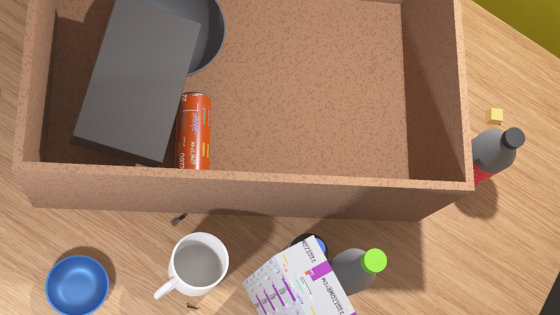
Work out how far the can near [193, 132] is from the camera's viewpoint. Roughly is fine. About 1.15 metres.
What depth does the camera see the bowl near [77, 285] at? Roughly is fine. About 1.11 metres.
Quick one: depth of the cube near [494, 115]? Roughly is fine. About 1.29 metres.
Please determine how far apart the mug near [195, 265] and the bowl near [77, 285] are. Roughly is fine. About 0.17 metres.
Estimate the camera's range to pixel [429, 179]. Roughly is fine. About 1.16 metres.
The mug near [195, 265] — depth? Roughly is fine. About 1.15 metres.
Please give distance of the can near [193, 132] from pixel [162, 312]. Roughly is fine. About 0.27 metres.
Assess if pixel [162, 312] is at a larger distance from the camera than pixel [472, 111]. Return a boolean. False
